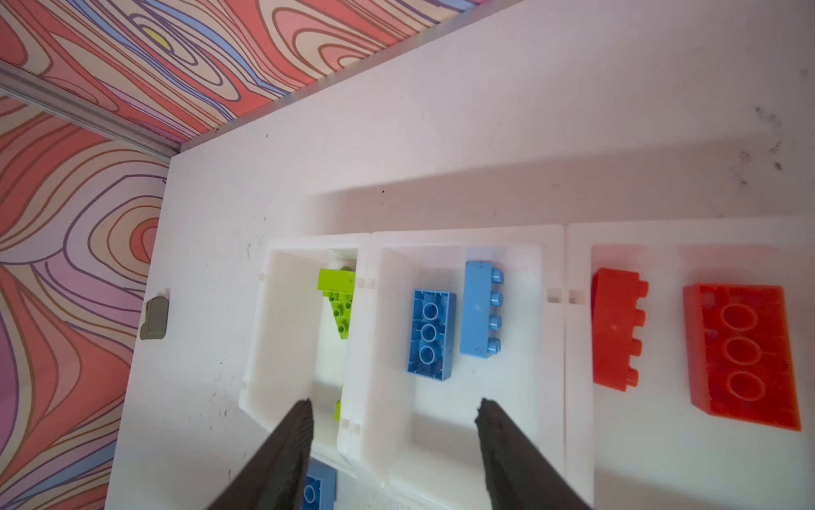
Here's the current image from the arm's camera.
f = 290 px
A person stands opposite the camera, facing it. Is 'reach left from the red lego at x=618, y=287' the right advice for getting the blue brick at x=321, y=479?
No
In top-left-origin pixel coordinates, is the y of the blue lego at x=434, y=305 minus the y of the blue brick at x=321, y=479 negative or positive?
Negative
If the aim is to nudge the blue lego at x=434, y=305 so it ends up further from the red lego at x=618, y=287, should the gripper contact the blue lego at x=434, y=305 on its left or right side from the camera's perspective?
Right
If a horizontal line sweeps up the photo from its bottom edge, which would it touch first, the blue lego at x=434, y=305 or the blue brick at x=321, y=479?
The blue brick
